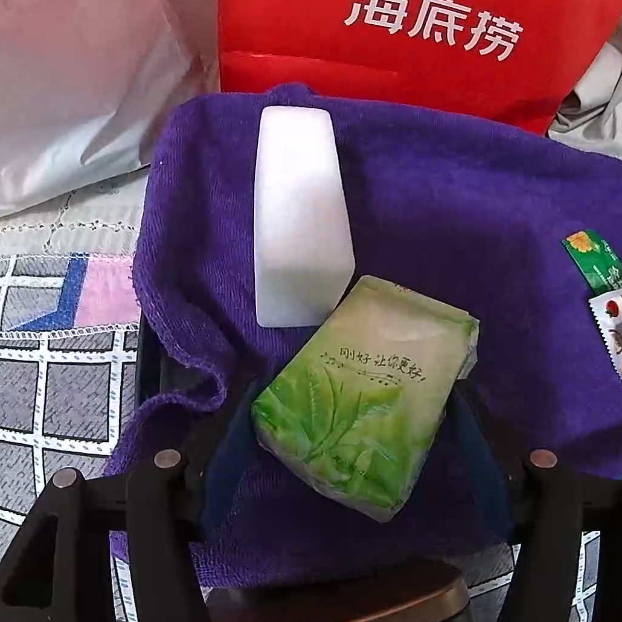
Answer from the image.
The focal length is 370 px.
> With the purple towel at [450, 209] as the goal, is the required motion of the green fruit sachet to the left or to the right in the image?
left
> the move from the white foam block at [299, 215] to the green tissue pack at [368, 391] in camera left/right, up/down, forward/back? Give it in centimeters.
right by 2.2 cm; down by 5.4 cm; back by 1.0 cm
> Considering the gripper fingers open to 2 cm, is the white foam block at [299, 215] narrow enough to fit between them?
no
> With the green tissue pack as the destination, does the purple towel at [450, 209] travel closer to the camera or farther from the camera?
closer
> Moving the green fruit sachet toward the green tissue pack: up or down, as seen in the picture?
down
> Is the 10 cm finger gap too small to fit the green tissue pack?
no
> In this photo, would you say the green tissue pack is down or up from the purple towel at [450, 209]?
down
